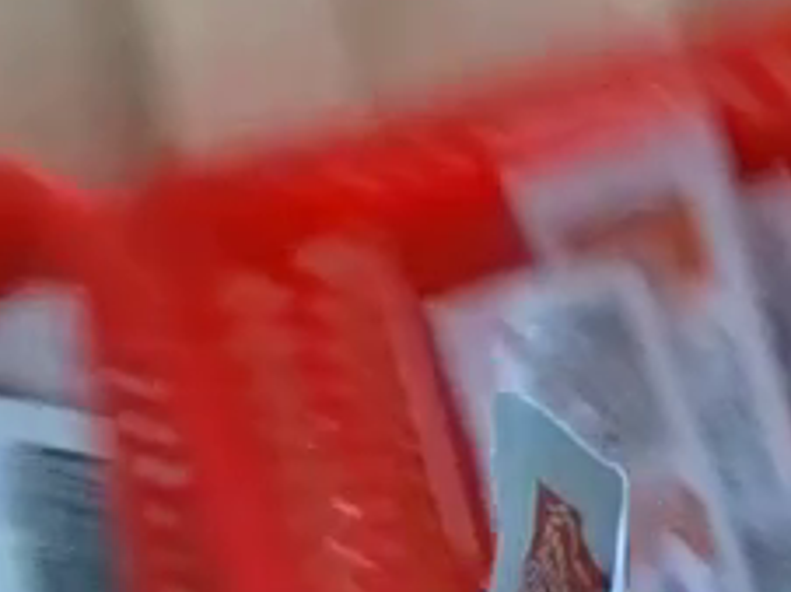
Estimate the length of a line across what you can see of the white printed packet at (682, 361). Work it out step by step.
True size ≈ 5.7 cm
Opposite edges: (609, 146), (726, 488)
Apparent size = √((726 - 609)² + (488 - 146)²) = 361 px
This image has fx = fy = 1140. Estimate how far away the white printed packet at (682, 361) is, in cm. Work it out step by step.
Depth = focal length × true size / apparent size = 1140 × 5.7 / 361 = 18.0 cm
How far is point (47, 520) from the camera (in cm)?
21.8
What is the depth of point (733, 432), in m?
0.182
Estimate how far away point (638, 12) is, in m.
0.173
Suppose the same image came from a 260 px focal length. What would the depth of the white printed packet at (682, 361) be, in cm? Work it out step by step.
Depth = focal length × true size / apparent size = 260 × 5.7 / 361 = 4.1 cm
